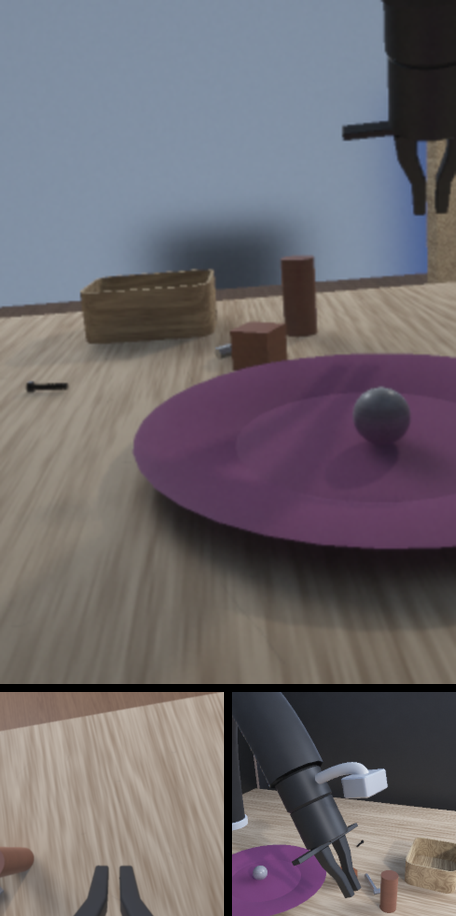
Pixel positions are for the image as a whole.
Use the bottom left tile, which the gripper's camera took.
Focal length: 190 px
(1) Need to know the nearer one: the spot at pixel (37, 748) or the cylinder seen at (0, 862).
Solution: the cylinder seen at (0, 862)
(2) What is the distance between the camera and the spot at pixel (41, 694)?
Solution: 116.6 centimetres
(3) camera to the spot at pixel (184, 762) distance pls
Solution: 26.5 centimetres
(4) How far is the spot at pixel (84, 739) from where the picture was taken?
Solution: 27.1 centimetres
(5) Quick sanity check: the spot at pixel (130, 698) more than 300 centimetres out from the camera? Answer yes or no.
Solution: no
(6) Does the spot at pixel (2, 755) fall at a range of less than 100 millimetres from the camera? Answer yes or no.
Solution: no
